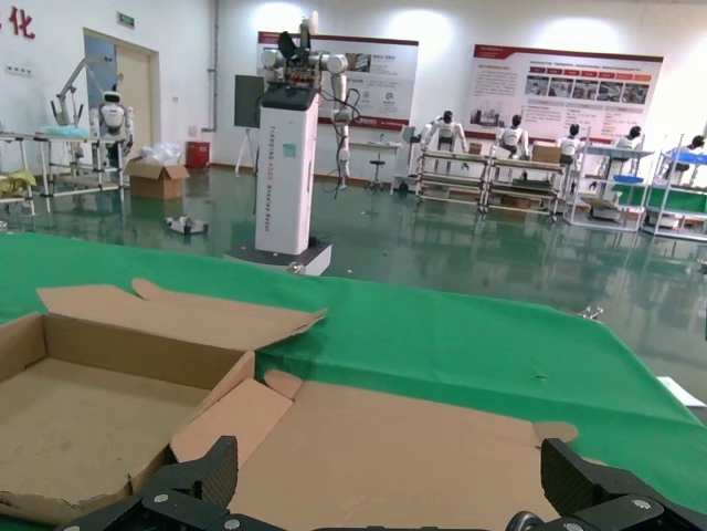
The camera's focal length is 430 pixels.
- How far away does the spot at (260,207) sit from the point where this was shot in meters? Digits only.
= 2.57
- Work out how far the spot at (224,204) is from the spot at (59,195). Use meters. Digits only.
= 1.68
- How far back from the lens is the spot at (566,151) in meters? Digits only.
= 5.55
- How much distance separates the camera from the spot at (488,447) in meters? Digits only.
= 0.39
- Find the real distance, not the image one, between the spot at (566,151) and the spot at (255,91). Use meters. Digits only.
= 4.47
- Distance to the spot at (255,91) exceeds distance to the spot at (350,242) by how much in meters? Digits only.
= 2.55
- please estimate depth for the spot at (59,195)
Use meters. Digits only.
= 4.46
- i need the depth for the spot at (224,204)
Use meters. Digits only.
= 5.16
